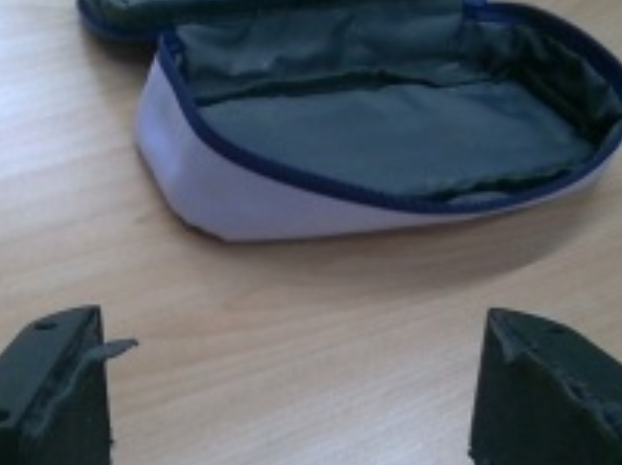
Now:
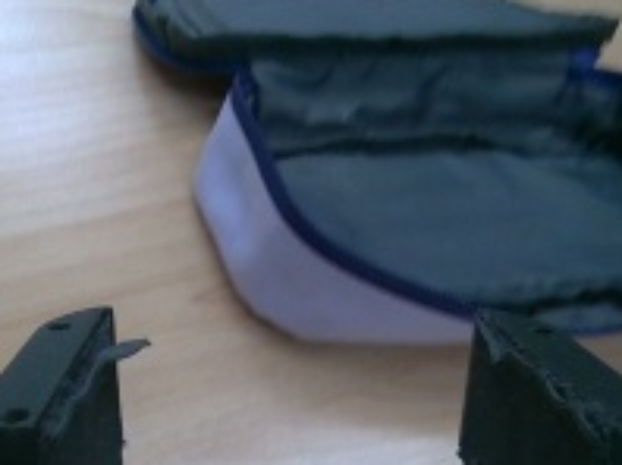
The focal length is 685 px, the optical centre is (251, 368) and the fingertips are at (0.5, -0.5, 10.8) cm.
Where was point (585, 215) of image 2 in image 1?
[489, 129]
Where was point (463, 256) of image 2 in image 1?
[376, 167]
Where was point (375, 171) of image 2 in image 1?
[296, 108]
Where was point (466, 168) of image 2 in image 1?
[379, 99]
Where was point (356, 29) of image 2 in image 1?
out of view
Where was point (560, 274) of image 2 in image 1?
[461, 175]
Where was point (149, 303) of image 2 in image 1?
[98, 226]
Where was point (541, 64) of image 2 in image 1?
[439, 5]
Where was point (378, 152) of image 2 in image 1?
[298, 93]
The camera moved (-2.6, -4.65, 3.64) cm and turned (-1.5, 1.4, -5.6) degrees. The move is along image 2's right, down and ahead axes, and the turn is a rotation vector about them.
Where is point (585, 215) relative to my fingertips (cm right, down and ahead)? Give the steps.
In image 1: (489, 129)
Lens distortion: small
Without the rotation = (489, 129) rotated by (1.5, -1.4, 5.6) degrees = (495, 135)
Parallax in x = 495 - 585 = -90 px
Pixels from centre = 495 - 251 = 244 px
Depth = (focal length · move right - pixels from centre · move ahead) / parallax = (685 · (-2.6) - 244 · 3.64) / (-90) = (-1781 - 888.16) / (-90) = -2669.16 / (-90) = 29.7 cm
Right of the camera = (x - centre x) · depth / focal length = (585 - 251) · 29.7 / 685 = 14.5 cm
Down from the camera = (y - centre y) · depth / focal length = (215 - 368) · 29.7 / 685 = -6.6 cm
From the fingertips = (right, down, depth) - fingertips = (14.5, -6.6, 29.7) - (0.5, -0.5, 10.8) = (14.0, -6.1, 18.9) cm
Between the fingers? no
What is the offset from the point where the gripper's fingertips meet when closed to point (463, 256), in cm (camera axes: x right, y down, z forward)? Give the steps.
In image 1: (376, 167)
Lens distortion: small
Without the rotation = (376, 167) rotated by (1.5, -1.4, 5.6) degrees = (380, 161)
Parallax in y = 161 - 256 = -95 px
Pixels from centre = 161 - 368 = -207 px
Depth = (focal length · move down - pixels from centre · move ahead) / parallax = (685 · (-4.65) - (-207) · 3.64) / (-95) = (-3185.25 - (-753.48)) / (-95) = -2431.77 / (-95) = 25.6 cm
Right of the camera = (x - centre x) · depth / focal length = (463 - 251) · 25.6 / 685 = 7.9 cm
Down from the camera = (y - centre y) · depth / focal length = (256 - 368) · 25.6 / 685 = -4.2 cm
From the fingertips = (right, down, depth) - fingertips = (7.9, -4.2, 25.6) - (0.5, -0.5, 10.8) = (7.4, -3.7, 14.8) cm
Between the fingers? no
